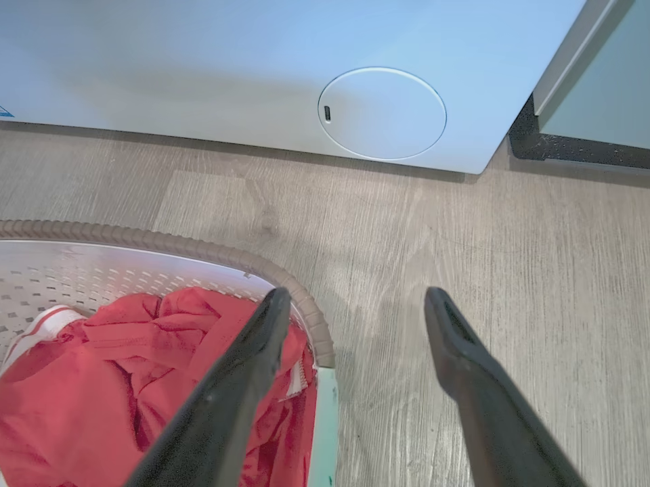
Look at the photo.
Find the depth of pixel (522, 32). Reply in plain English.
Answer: Maybe 7.3 inches.
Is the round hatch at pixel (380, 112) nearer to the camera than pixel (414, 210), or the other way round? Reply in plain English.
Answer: Looks like the round hatch at pixel (380, 112).
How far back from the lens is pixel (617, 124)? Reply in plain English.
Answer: Pixel (617, 124) sits about 9.8 inches away.
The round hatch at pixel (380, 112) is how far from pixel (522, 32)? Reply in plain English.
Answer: Straight line: 4.5 inches.
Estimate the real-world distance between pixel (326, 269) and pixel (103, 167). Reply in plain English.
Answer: Looks like 11.5 inches.
